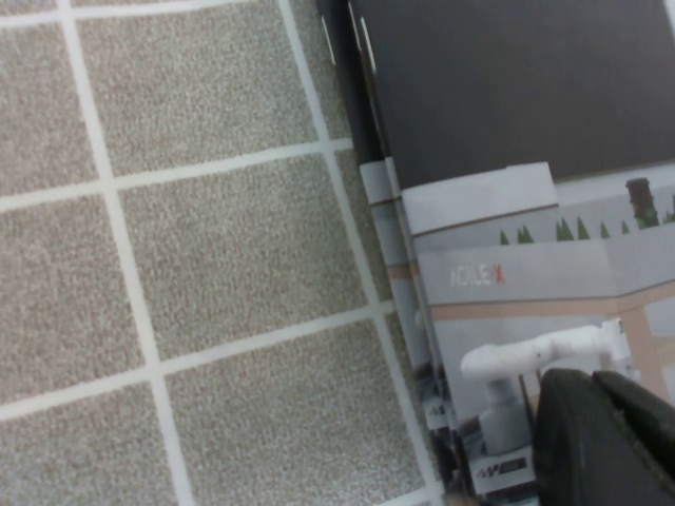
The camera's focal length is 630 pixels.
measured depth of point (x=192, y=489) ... 9 cm
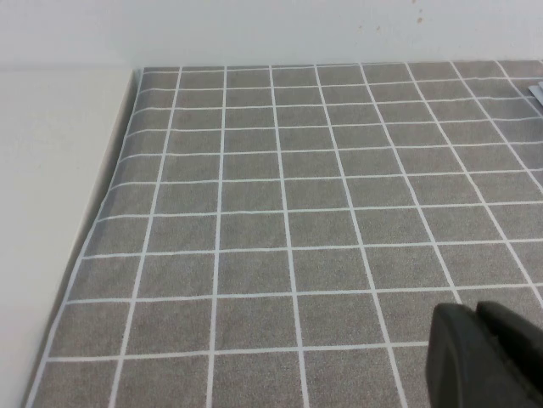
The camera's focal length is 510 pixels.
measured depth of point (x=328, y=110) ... 51 cm
